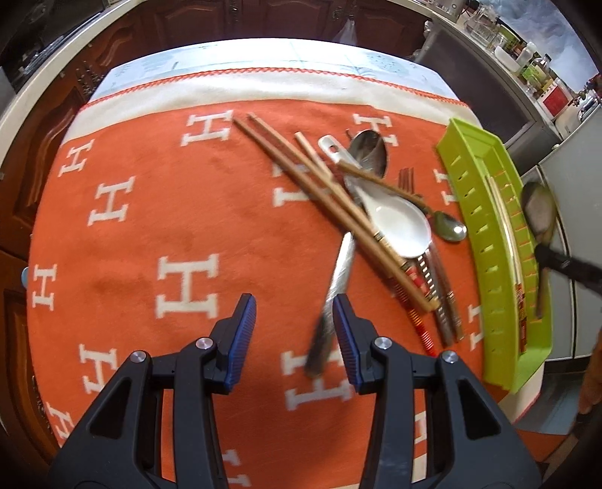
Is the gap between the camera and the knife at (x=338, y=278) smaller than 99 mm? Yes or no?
No.

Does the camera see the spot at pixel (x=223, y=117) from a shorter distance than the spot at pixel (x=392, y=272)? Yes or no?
No.

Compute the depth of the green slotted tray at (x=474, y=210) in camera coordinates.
The green slotted tray at (x=474, y=210) sits about 184 mm away.

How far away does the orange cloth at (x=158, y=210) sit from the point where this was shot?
Somewhere near 162 mm.

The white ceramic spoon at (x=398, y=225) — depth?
The white ceramic spoon at (x=398, y=225) sits about 169 mm away.

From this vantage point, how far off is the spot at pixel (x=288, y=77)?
It's 235 mm away.

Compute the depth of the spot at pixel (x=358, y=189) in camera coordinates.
180 mm, roughly.

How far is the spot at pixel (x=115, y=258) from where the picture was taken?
Around 144 mm.

